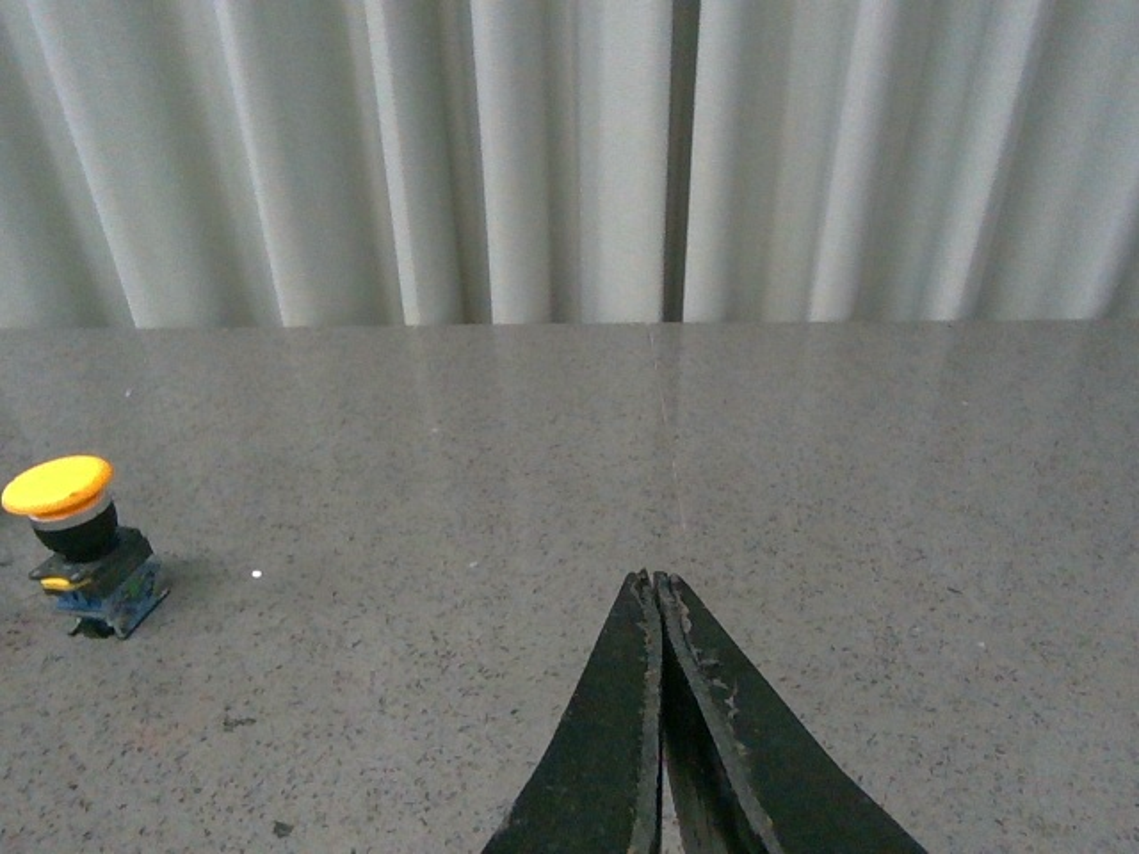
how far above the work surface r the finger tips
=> The drop is 6.6 inches.
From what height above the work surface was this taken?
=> It's 9.4 inches up.
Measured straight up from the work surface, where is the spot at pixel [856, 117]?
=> It's 6.9 inches up.
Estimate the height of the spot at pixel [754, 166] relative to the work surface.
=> It's 5.2 inches up.
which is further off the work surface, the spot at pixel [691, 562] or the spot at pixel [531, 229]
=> The spot at pixel [531, 229] is higher.
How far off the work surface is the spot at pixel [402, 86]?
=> It's 7.9 inches up.
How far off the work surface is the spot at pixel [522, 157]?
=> It's 5.6 inches up.
